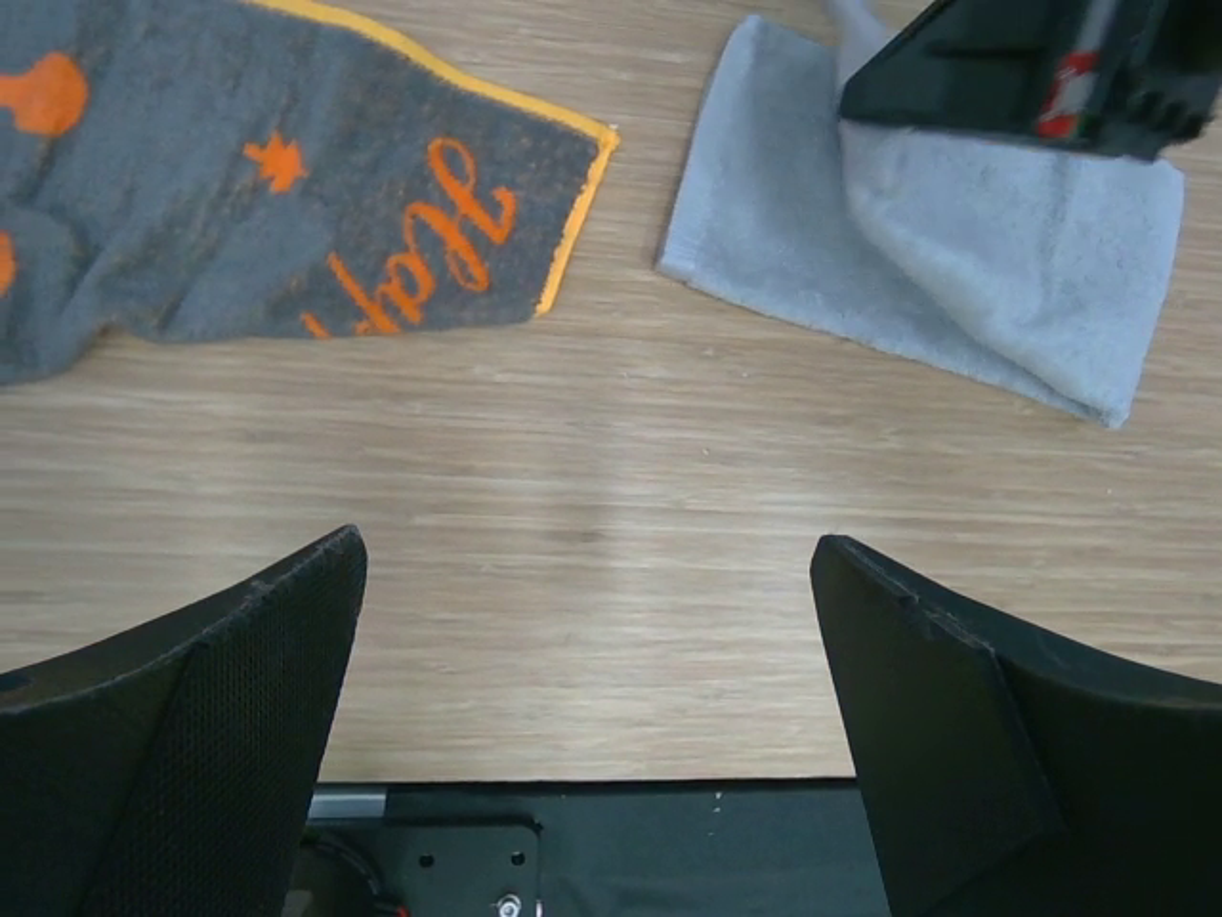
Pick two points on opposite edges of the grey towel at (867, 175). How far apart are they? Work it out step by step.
Real size ~ 25.2 cm
Edges: (700, 121), (1168, 272)
Apparent size = sqrt((1168 - 700)**2 + (272 - 121)**2) = 492 px
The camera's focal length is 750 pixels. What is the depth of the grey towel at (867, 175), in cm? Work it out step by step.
Depth = focal length * real size / apparent size = 750 * 25.2 / 492 = 38.4 cm
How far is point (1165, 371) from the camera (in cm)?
39.7
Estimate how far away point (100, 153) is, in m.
0.32
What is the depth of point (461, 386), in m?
0.35
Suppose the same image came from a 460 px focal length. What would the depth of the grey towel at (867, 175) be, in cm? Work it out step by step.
Depth = focal length * real size / apparent size = 460 * 25.2 / 492 = 23.6 cm
